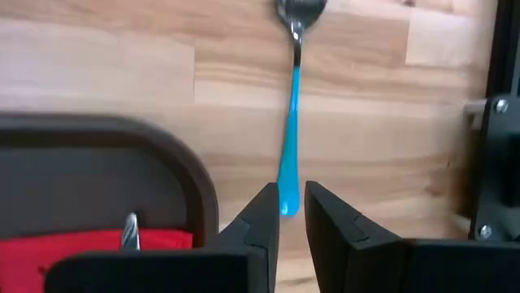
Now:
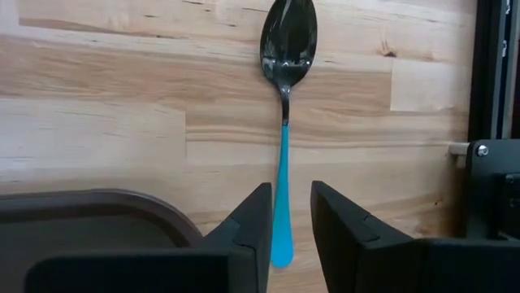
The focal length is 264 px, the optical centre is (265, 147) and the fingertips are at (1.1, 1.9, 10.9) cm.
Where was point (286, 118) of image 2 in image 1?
[298, 62]
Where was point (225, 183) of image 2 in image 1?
[233, 125]
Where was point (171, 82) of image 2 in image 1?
[180, 15]
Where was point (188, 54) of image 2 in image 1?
out of view
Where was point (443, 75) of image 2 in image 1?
[463, 29]
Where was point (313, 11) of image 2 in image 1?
out of view
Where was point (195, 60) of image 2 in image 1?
out of view
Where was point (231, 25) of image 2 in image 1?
out of view
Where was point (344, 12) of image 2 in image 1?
out of view
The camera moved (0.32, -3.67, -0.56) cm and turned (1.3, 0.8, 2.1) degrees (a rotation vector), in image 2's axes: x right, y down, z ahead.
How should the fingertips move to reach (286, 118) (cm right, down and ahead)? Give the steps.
Same point in image 1: (298, 62)
Lens distortion: small
Corrected for the turn = (298, 62) rotated by (-1.3, -0.8, -2.1) degrees = (291, 68)
Disparity in y = 68 - 118 = -50 px
Pixels from centre = 68 - 147 = -79 px
Depth = (focal length * move down - pixels from centre * move ahead) / disparity = (264 * (-3.67) - (-79) * (-0.56)) / (-50) = (-968.88 - 44.24) / (-50) = -1013.12 / (-50) = 20.3 cm
Right of the camera = (x - centre x) * depth / focal length = (286 - 265) * 20.3 / 264 = 1.6 cm
Down from the camera = (y - centre y) * depth / focal length = (118 - 147) * 20.3 / 264 = -2.2 cm
Offset = (right, down, depth) - fingertips = (1.6, -2.2, 20.3) - (1.1, 1.9, 10.9) = (0.5, -4.1, 9.4) cm
If I closed now, would that point be between the fingertips? no
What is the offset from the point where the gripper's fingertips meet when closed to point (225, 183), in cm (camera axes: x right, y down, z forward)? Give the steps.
Same point in image 1: (233, 125)
Lens distortion: small
Corrected for the turn = (233, 125) rotated by (-1.3, -0.8, -2.1) degrees = (229, 132)
Disparity in y = 132 - 183 = -51 px
Pixels from centre = 132 - 147 = -15 px
Depth = (focal length * move down - pixels from centre * move ahead) / disparity = (264 * (-3.67) - (-15) * (-0.56)) / (-51) = (-968.88 - 8.4) / (-51) = -977.28 / (-51) = 19.2 cm
Right of the camera = (x - centre x) * depth / focal length = (225 - 265) * 19.2 / 264 = -2.9 cm
Down from the camera = (y - centre y) * depth / focal length = (183 - 147) * 19.2 / 264 = 2.6 cm
Offset = (right, down, depth) - fingertips = (-2.9, 2.6, 19.2) - (1.1, 1.9, 10.9) = (-4.0, 0.7, 8.3) cm
If I closed now, would that point be between the fingertips? no
